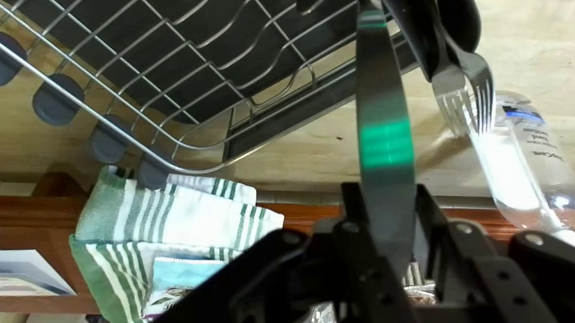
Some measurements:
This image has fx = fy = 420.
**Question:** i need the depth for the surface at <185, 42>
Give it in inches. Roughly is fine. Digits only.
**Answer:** 17

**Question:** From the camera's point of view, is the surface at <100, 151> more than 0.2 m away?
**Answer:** Yes

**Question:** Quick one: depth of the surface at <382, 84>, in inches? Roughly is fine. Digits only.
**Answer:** 6

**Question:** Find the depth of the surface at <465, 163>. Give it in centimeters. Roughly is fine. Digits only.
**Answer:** 64

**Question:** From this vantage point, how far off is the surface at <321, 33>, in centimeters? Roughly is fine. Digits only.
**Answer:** 43

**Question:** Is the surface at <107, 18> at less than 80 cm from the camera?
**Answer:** Yes

